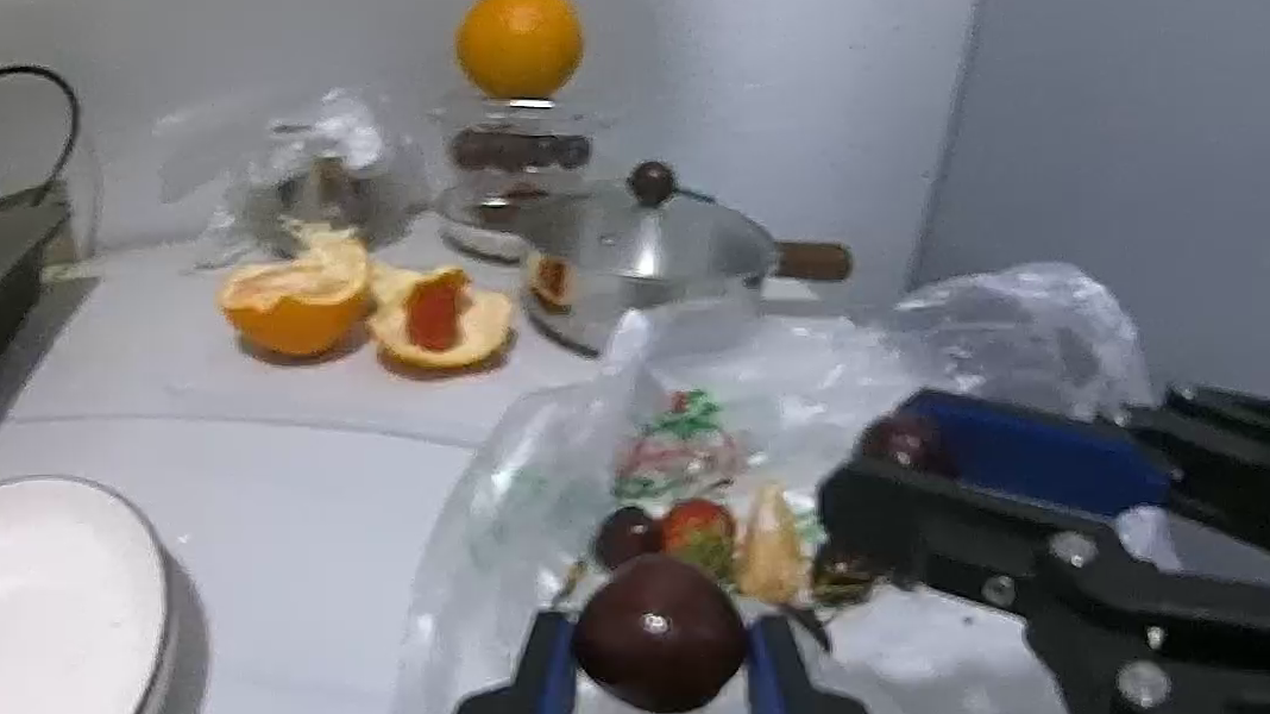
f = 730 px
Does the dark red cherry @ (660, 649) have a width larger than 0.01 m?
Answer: Yes.
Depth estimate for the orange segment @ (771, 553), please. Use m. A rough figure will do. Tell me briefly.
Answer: 0.28 m from the camera.
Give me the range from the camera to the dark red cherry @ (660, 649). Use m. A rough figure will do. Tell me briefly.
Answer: Close to 0.11 m.
